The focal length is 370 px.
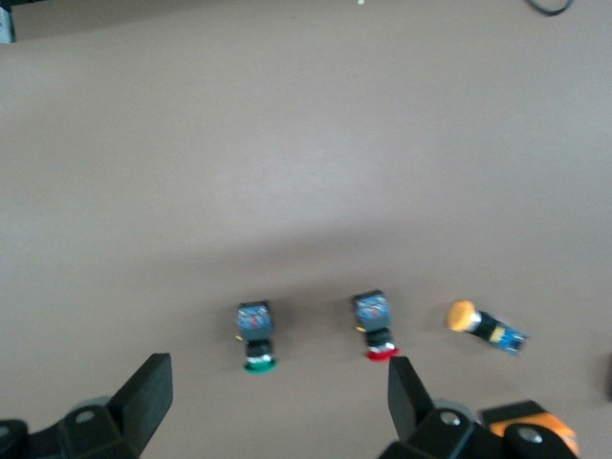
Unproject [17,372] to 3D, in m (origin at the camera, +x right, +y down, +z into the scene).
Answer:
(-0.352, 0.171, 0.444)

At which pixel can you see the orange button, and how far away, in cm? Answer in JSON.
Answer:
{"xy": [483, 322], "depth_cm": 42.4}

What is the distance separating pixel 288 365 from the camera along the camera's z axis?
453mm

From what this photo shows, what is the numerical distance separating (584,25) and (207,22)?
17.32 inches

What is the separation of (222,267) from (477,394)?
356 mm

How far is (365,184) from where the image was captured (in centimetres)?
43.8

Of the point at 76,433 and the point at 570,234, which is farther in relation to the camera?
the point at 570,234

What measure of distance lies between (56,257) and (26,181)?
95mm

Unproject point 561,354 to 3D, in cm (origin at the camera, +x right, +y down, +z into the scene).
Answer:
(31.9, 15.6, 46.2)

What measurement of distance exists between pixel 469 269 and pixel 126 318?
41.9 centimetres

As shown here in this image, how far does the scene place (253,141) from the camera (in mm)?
431

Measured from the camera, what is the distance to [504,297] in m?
0.454

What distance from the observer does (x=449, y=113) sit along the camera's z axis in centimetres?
43.5

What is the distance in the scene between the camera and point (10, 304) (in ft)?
1.434

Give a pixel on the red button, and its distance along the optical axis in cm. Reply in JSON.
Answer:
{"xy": [376, 326], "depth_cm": 42.4}

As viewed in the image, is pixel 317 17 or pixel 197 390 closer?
pixel 317 17

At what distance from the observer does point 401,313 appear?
452 millimetres

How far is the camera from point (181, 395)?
452 millimetres

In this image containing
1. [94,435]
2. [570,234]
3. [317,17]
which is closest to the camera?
[94,435]

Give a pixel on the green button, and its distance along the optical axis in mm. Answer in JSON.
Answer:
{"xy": [253, 336], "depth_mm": 422}
